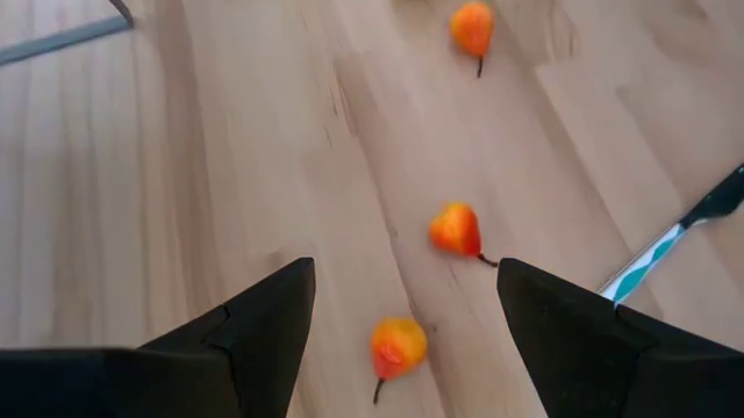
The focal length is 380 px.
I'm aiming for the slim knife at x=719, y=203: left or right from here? Right, judging by the image.
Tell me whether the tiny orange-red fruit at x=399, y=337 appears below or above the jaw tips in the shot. In the shot, the tiny orange-red fruit at x=399, y=337 is below the jaw tips.
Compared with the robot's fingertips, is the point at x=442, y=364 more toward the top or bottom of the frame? The point at x=442, y=364 is nearer the bottom of the frame than the robot's fingertips.
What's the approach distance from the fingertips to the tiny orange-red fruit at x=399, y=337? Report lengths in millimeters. Estimated 70 mm.
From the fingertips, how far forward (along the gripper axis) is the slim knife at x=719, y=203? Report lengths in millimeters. Around 122 mm to go.
